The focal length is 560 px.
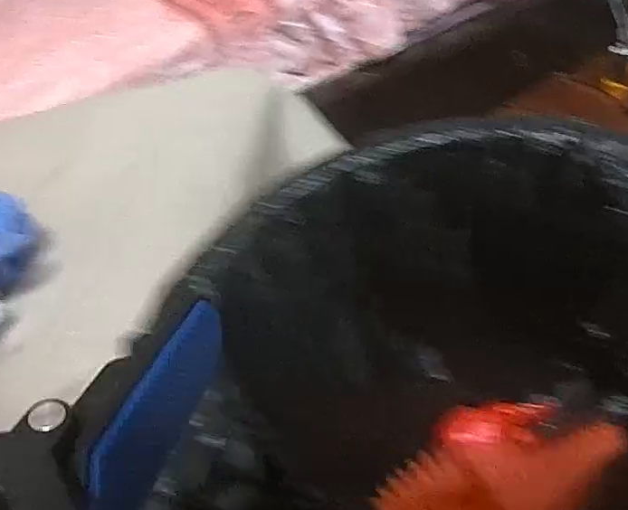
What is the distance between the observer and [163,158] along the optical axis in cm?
44.1

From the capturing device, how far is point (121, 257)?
0.370m

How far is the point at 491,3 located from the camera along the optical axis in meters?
1.036

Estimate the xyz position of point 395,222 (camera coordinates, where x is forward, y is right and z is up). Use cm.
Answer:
(34.9, 5.2, 2.0)

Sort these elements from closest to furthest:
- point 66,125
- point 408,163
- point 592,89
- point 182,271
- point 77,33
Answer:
1. point 182,271
2. point 408,163
3. point 66,125
4. point 77,33
5. point 592,89

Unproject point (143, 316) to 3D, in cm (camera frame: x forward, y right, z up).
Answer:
(32.8, -10.5, -4.0)

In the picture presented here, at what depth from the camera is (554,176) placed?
310 mm

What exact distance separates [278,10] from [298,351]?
0.689 meters

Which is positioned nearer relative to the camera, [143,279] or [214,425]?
[214,425]

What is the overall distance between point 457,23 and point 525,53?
0.225 metres

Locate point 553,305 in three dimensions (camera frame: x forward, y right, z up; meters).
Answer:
(0.348, 0.158, -0.038)

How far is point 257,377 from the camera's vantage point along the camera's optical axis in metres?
0.300

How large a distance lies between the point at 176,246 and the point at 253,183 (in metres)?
0.096

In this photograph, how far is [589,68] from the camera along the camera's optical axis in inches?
47.82

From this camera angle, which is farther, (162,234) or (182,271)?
(162,234)

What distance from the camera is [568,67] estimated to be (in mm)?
1228

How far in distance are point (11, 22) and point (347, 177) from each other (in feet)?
4.243

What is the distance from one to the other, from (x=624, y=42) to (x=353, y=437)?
50.39 inches

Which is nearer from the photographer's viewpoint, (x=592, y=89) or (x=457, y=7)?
(x=457, y=7)

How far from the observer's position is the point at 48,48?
93.0 centimetres

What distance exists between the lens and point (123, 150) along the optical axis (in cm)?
46.5

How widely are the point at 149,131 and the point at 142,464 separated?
1.409ft

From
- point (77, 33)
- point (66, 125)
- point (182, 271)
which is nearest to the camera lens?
point (182, 271)
